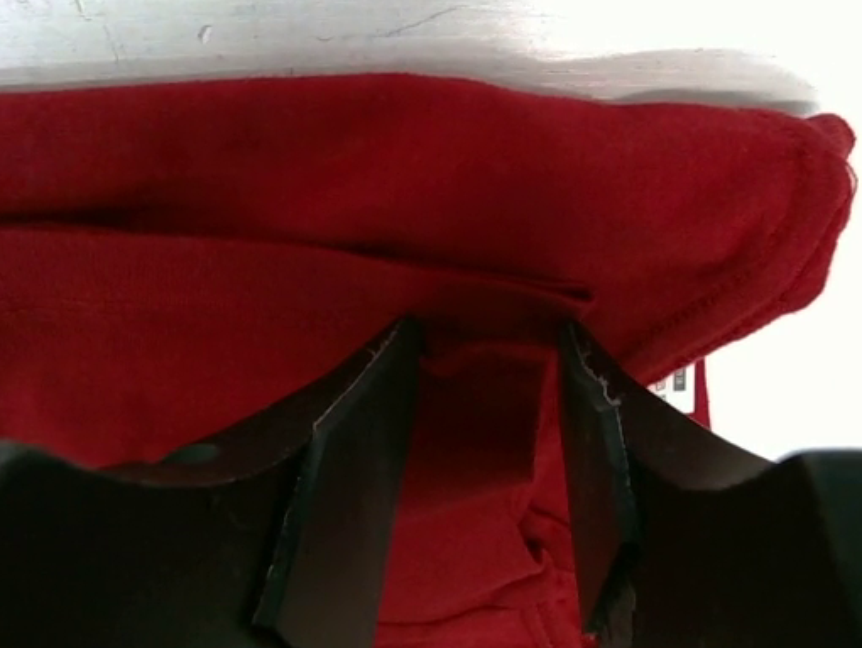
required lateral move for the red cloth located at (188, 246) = Left
